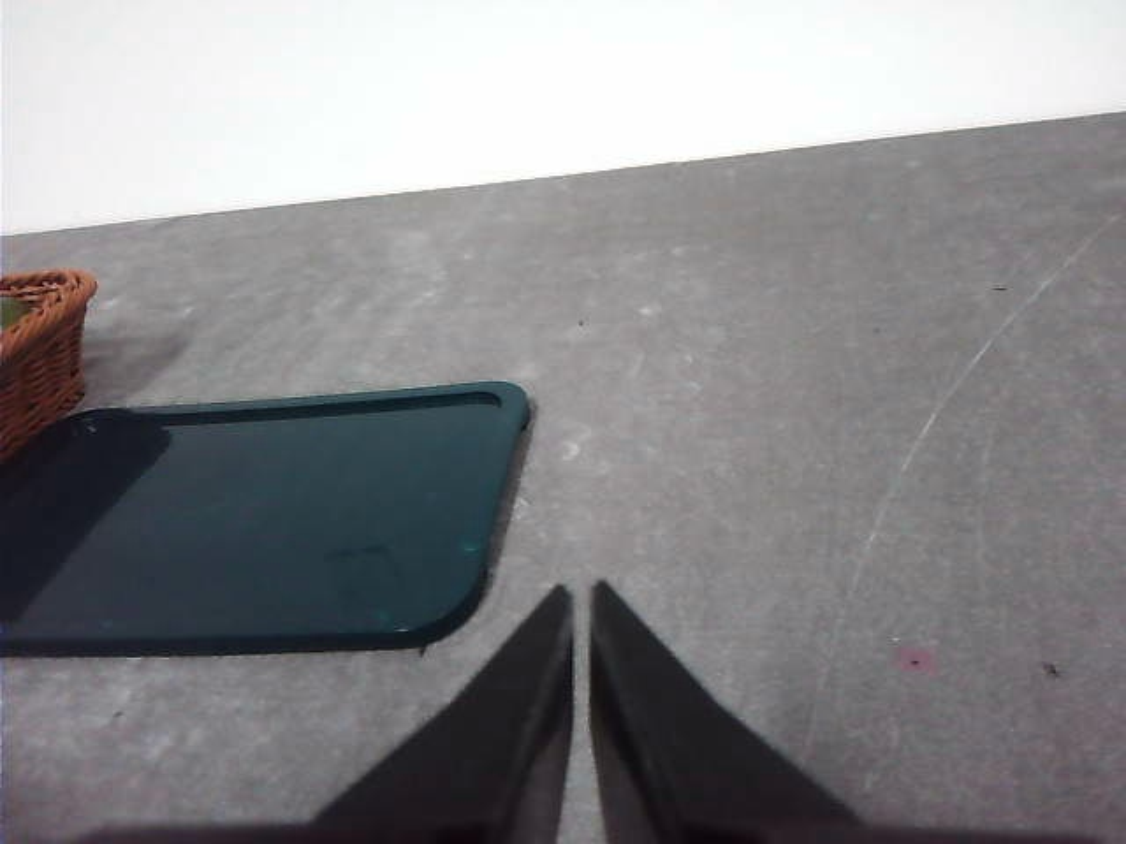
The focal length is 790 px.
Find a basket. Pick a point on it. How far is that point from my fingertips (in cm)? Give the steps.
Where the fingertips would meet: at (583, 610), depth ~ 12.3 cm
Basket: at (41, 347), depth ~ 42.3 cm
Forward = object depth - fingertip depth = 42.3 - 12.3 = 30.0 cm
Right of the fingertips ~ -28.5 cm
Down from the fingertips ~ -6.8 cm
Straight-line distance = sqrt(forward**2 + right**2 + down**2) = sqrt(30.0**2 + (-28.5)**2 + (-6.8)**2) = 41.9 cm
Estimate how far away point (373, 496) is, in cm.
34.5
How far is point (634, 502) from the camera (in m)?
0.322
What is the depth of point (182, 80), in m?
0.701
